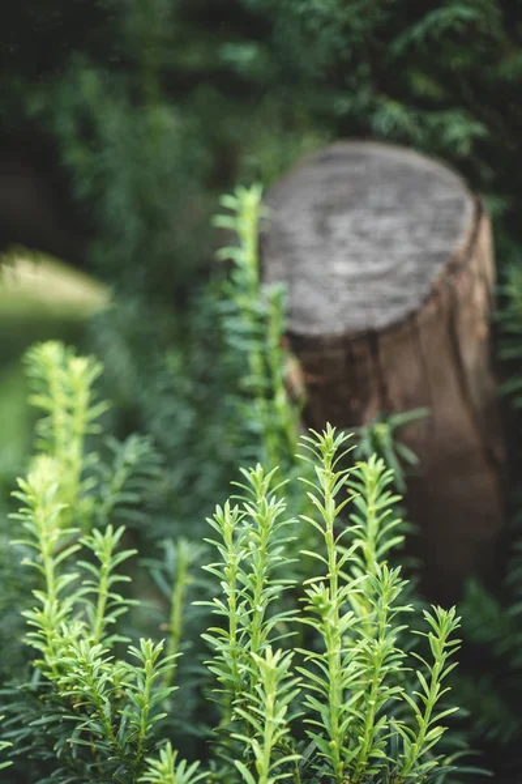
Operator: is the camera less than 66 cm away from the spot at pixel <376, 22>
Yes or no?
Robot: No.
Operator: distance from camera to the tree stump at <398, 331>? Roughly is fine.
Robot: 113 cm or so.
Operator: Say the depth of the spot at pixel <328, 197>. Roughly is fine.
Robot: The depth is 128 cm.
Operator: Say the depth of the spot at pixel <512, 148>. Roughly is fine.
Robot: That's 141 cm.
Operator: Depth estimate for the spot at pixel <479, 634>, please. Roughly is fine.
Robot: The camera is 116 cm from the spot at pixel <479, 634>.
